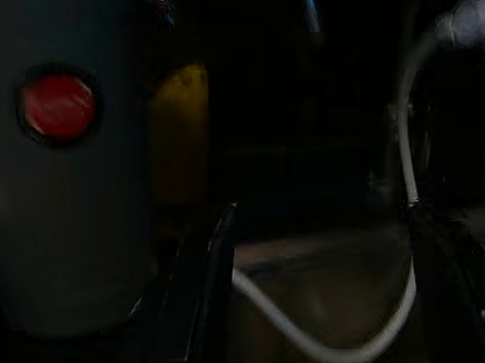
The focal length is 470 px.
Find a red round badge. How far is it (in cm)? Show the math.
Location: (59, 107)
Endpoints: (59, 75), (59, 141)
Size in the image = 141 - 75 = 66 px
Actual size: about 3.8 cm
Distance from the camera = focal length * actual size / size in the image = 470 * 3.8 / 66 = 27.1 cm
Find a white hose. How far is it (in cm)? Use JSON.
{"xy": [341, 360], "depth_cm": 48.1}
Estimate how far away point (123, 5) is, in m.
0.278
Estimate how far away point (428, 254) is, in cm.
9.2
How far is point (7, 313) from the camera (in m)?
0.323
